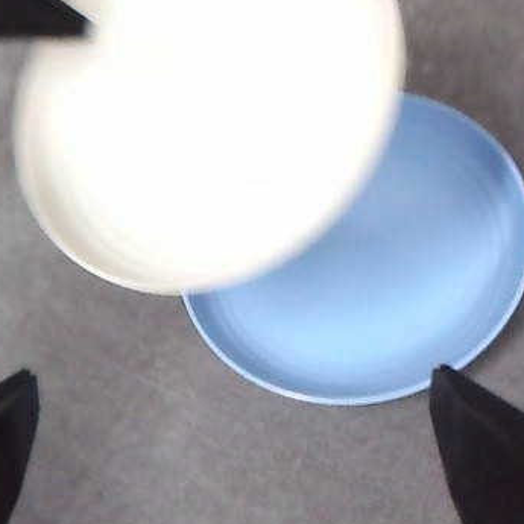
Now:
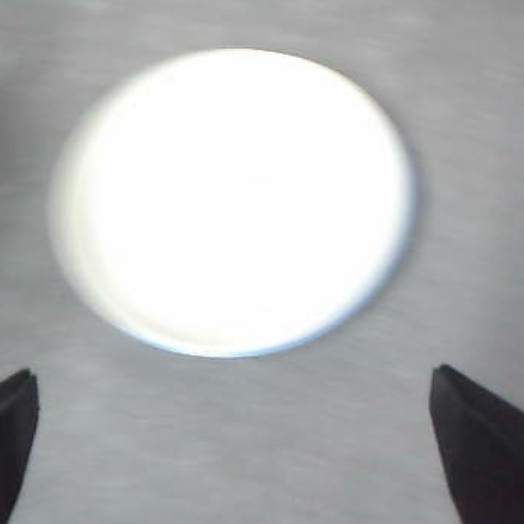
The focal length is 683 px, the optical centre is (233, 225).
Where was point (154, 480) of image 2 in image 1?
[233, 523]
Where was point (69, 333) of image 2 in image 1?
[158, 358]
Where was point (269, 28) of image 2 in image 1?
hidden
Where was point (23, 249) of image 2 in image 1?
hidden
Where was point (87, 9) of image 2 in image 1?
hidden
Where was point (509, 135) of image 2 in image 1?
out of view
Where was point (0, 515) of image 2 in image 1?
on the gripper
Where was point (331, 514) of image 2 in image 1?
out of view
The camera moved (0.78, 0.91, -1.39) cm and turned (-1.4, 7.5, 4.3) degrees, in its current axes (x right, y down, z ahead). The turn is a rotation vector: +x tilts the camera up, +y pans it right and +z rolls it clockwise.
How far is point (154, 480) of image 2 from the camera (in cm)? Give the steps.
In image 1: (233, 523)
Lens distortion: small
With the camera's turn undone = (233, 523) rotated by (1.4, -7.5, -4.3) degrees = (165, 508)
Disparity in y = 508 - 480 = 28 px
Pixels from centre = 508 - 225 = 283 px
Depth = (focal length × move down - pixels from centre × move ahead) / disparity = (683 × 0.91 - 283 × (-1.39)) / 28 = (621.53 - (-393.37)) / 28 = 1014.9 / 28 = 36.2 cm
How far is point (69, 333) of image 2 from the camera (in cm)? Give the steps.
In image 1: (158, 358)
Lens distortion: small
With the camera's turn undone = (158, 358) rotated by (1.4, -7.5, -4.3) degrees = (76, 352)
Disparity in y = 352 - 333 = 19 px
Pixels from centre = 352 - 225 = 127 px
Depth = (focal length × move down - pixels from centre × move ahead) / disparity = (683 × 0.91 - 127 × (-1.39)) / 19 = (621.53 - (-176.53)) / 19 = 798.06 / 19 = 42.0 cm
